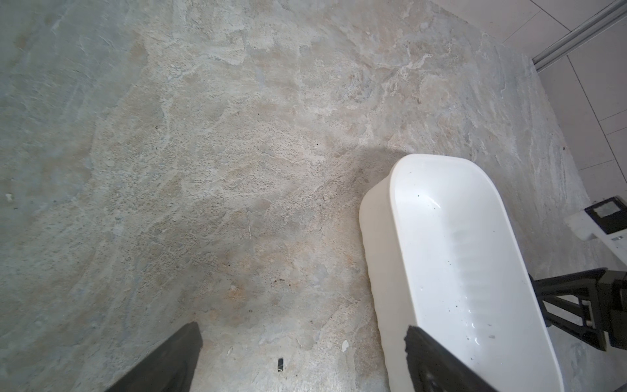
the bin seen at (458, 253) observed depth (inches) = 11.1
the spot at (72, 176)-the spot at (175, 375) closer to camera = spot at (175, 375)
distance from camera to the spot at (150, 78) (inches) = 7.9
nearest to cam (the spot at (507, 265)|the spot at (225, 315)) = spot at (225, 315)
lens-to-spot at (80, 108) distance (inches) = 6.8
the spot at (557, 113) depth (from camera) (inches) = 25.3
